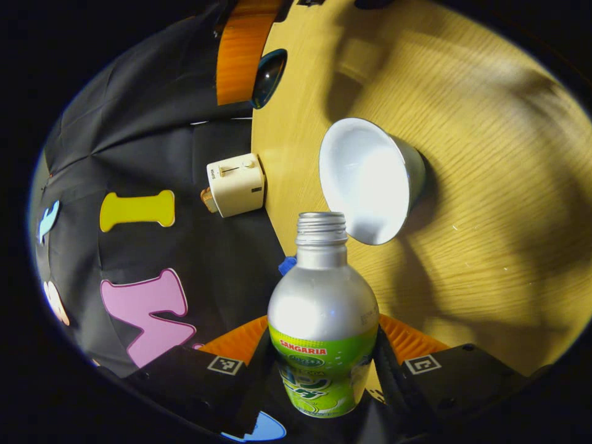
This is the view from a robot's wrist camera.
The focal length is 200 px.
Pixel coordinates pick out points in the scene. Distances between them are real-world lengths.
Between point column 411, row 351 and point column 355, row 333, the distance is 0.032 m.
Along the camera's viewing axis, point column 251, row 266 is 0.577 m out.
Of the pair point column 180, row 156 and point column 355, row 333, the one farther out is point column 180, row 156.
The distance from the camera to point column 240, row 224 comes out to 0.652 m.
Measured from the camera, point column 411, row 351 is 0.065 m away.
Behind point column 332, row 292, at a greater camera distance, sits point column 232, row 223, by 0.560 m.
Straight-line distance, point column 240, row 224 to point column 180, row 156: 0.474 m.
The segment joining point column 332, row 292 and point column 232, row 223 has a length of 0.606 m.
